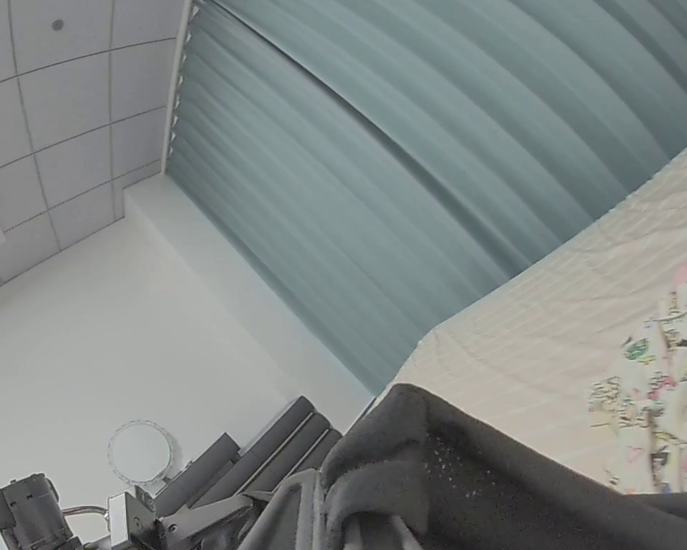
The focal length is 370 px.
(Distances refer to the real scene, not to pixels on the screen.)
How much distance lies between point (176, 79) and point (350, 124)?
1.57 m

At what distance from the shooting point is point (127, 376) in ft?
8.47

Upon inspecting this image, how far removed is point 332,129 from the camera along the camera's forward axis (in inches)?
78.01

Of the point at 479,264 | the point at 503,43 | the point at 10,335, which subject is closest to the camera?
the point at 503,43

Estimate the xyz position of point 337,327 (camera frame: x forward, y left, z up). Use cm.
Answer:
(287.9, 4.9, -41.4)

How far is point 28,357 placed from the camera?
7.492 feet

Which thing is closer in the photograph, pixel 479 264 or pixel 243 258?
pixel 479 264

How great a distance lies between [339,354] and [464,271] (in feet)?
4.78

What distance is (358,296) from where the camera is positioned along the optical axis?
2561mm

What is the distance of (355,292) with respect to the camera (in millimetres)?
2563

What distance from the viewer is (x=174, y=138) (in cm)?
288.3

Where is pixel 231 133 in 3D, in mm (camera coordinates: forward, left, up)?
(2458, 791, 1017)

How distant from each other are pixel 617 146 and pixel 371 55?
1.16 meters

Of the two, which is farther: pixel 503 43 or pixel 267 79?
pixel 267 79

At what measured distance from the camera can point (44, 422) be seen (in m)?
2.13

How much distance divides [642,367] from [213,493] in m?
2.54

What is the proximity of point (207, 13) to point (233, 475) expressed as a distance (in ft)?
10.24

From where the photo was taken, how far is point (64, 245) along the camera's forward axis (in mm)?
2783

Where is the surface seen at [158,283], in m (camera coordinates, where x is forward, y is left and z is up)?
(3.058, 1.660, -0.072)

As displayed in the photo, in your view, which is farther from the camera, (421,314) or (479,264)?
(421,314)

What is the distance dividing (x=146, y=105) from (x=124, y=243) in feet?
4.32

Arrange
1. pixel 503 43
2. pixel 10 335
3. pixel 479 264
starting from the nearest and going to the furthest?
pixel 503 43 < pixel 479 264 < pixel 10 335

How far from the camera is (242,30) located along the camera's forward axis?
1939 mm
